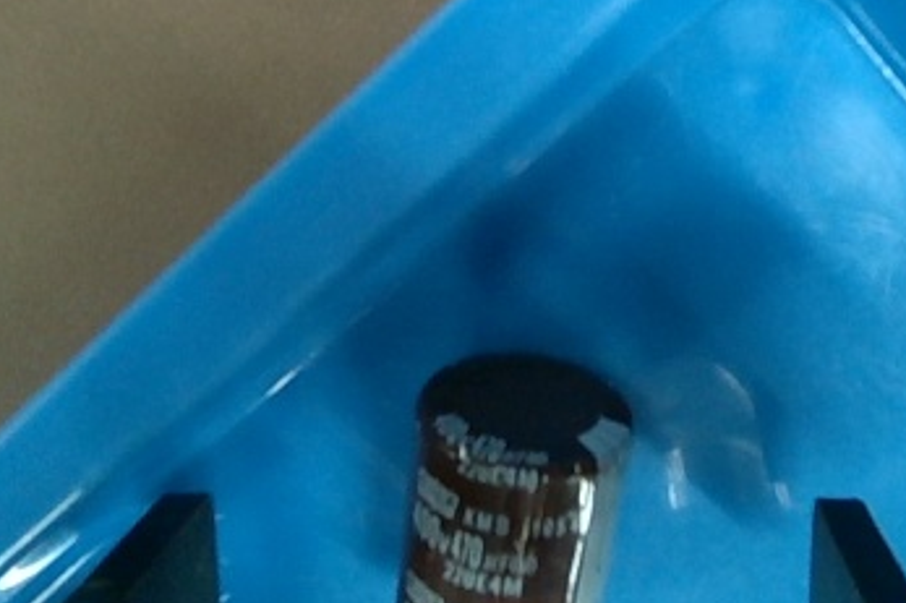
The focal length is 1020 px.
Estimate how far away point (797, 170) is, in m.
0.143
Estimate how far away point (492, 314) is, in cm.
15.0
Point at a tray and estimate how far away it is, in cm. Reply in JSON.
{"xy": [815, 134], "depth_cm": 14.2}
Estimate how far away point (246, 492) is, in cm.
16.0
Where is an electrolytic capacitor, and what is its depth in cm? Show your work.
Pixel: (526, 439)
Opposite edges: (407, 538), (607, 561)
Apparent span = √((607 - 407)² + (561 - 538)²) = 201 px
True span ≈ 2.7 cm
Distance from the camera = focal length × true span / apparent span = 1020 × 2.7 / 201 = 13.7 cm
